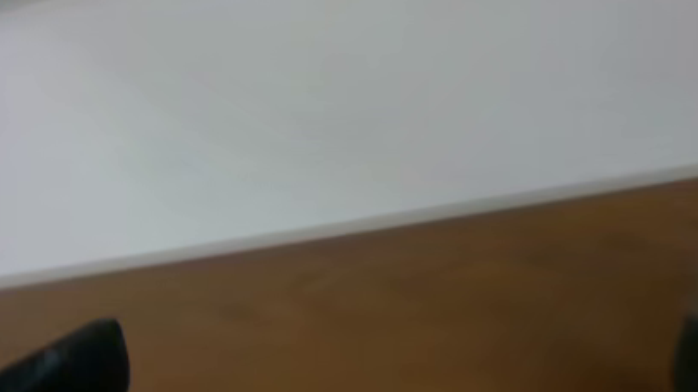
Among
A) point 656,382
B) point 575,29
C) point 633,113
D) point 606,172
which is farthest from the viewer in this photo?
point 606,172

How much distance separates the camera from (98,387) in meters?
0.095

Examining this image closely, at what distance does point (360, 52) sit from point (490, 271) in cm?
24.8

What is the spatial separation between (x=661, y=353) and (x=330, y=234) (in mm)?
364

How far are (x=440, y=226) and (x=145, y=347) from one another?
1.111 feet

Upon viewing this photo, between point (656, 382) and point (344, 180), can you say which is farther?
point (344, 180)

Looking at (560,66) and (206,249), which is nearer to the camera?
(560,66)

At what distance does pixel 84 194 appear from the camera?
695mm

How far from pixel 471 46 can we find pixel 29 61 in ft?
1.469

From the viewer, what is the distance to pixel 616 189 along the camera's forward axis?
56.7cm

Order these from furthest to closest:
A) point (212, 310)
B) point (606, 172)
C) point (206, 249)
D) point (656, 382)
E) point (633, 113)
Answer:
point (206, 249) > point (212, 310) > point (606, 172) > point (633, 113) > point (656, 382)

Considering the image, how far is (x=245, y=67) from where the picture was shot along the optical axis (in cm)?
55.4

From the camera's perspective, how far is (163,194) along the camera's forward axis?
2.214ft

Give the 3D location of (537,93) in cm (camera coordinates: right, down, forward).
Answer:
(18.5, -10.0, 52.2)

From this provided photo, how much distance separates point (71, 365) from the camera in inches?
3.43

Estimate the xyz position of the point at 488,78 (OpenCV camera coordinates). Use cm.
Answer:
(13.5, -11.4, 52.0)

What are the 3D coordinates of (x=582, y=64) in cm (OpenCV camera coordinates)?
(21.9, -12.3, 49.7)

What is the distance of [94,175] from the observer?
0.672 metres

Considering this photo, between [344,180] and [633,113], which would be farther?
[344,180]

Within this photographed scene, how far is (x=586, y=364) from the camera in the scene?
43.8 cm

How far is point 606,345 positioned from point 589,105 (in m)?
0.226

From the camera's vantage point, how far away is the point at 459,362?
478mm

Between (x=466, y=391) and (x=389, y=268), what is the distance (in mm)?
167
